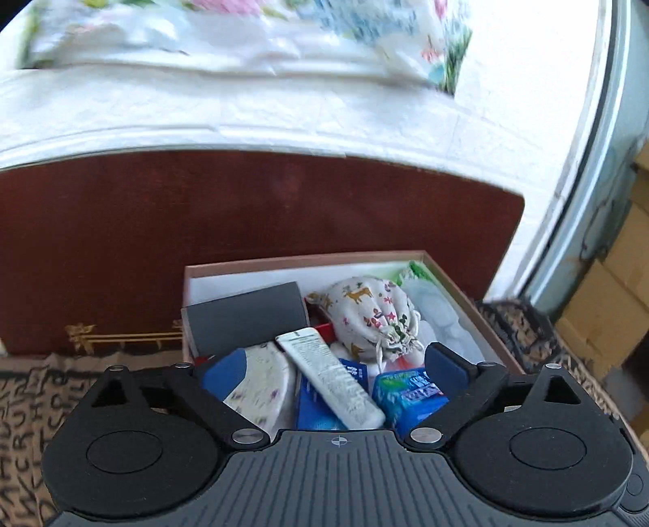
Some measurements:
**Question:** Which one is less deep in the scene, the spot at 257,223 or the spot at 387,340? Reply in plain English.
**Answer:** The spot at 387,340 is the nearer one.

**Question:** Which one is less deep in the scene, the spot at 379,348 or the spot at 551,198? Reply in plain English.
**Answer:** The spot at 379,348 is the nearer one.

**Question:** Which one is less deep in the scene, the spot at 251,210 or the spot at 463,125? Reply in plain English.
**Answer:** The spot at 251,210 is the nearer one.

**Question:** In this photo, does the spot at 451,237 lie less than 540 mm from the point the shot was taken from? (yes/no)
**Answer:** yes

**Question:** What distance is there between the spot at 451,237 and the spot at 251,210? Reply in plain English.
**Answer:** Around 284 mm.

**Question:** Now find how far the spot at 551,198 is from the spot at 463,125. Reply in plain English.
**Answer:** Roughly 385 mm in a straight line.

